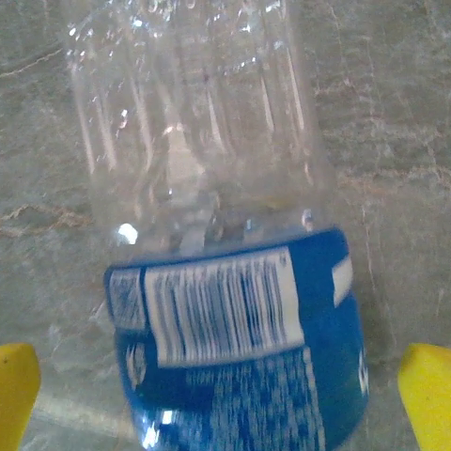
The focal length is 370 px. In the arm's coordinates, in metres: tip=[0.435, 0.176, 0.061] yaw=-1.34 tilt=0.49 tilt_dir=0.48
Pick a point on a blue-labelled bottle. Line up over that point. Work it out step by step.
Blue-labelled bottle: pixel (233, 305)
Where the gripper would land: (218, 360)
Error right in the image ≈ 0.006 m
Error up in the image ≈ 0.018 m
Image right, in the arm's axes = (cos(yaw), sin(yaw)) = (cos(-1.34), sin(-1.34)) = (0.229, -0.973)
Image up, in the arm's axes = (-sin(yaw), cos(yaw)) = (0.973, 0.229)
Move = error right × image right + error up × image up = 0.006 × (0.229, -0.973) + 0.018 × (0.973, 0.229) = (0.019, -0.002) m
New position = tip + move = (0.435, 0.176) + (0.019, -0.002) = (0.454, 0.174) m
Length of the move = √(0.019² + (-0.002)²) = 0.019 m
Already lined up (within 0.02 m)? 0.019 < 0.02, so yes
